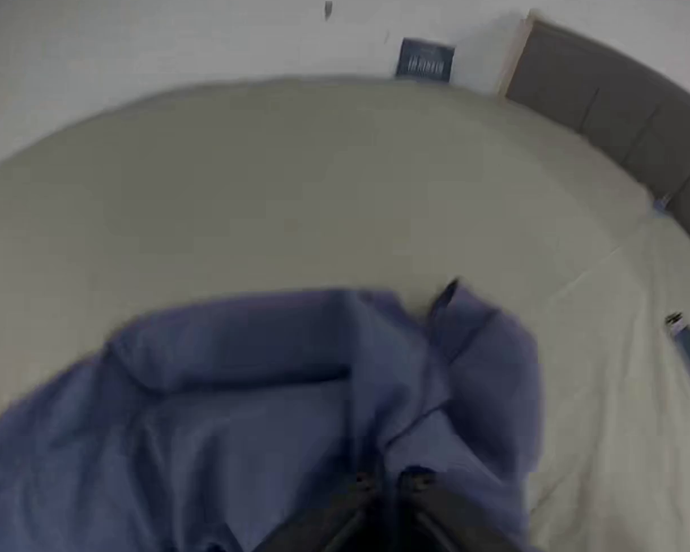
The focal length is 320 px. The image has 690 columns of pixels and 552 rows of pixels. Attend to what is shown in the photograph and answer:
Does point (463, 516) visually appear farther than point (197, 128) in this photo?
No

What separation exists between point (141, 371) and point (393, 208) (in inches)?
10.04

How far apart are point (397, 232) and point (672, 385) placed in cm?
33.5

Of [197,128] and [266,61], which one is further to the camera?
[266,61]

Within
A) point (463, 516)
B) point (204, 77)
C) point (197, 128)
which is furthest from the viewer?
point (204, 77)

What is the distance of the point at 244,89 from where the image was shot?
59.2 centimetres

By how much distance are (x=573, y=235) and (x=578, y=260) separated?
0.163 feet

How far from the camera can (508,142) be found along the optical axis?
50.7cm

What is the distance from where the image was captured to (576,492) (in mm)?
138

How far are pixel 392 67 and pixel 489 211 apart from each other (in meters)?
0.73

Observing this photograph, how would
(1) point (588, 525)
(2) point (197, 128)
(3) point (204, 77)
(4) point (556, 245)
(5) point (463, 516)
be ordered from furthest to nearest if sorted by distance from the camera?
(3) point (204, 77)
(2) point (197, 128)
(4) point (556, 245)
(1) point (588, 525)
(5) point (463, 516)

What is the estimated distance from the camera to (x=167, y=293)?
21.7 cm

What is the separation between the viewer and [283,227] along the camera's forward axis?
0.907 ft

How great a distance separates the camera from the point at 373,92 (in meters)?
0.62

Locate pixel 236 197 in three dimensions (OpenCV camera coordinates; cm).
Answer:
(-10.6, -7.8, 30.3)

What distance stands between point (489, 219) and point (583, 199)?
0.24m

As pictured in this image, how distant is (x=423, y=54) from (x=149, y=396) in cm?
102.7

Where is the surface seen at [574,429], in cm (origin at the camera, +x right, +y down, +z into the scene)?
(16.2, 10.6, 17.0)

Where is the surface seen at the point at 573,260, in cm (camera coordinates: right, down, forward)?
(25.1, -2.6, 29.8)

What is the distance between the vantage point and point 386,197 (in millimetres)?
324

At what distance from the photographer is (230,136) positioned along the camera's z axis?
0.41m

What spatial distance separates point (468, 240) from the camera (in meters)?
0.29

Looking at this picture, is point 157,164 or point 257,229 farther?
point 157,164
